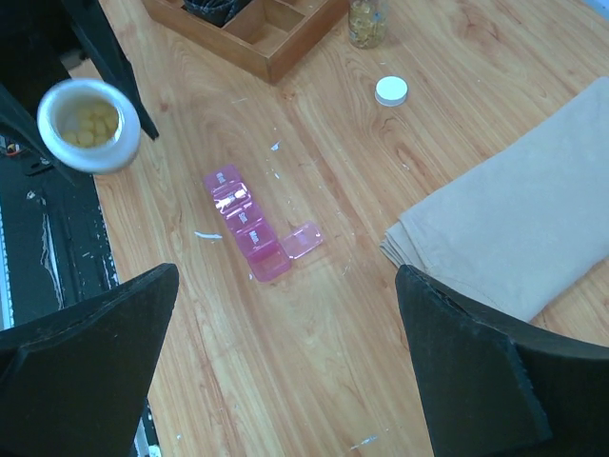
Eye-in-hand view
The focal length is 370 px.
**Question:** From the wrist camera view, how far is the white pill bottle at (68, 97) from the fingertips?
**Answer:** 6.0 in

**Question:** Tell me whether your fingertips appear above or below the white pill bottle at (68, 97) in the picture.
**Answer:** below

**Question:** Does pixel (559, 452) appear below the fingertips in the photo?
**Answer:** yes

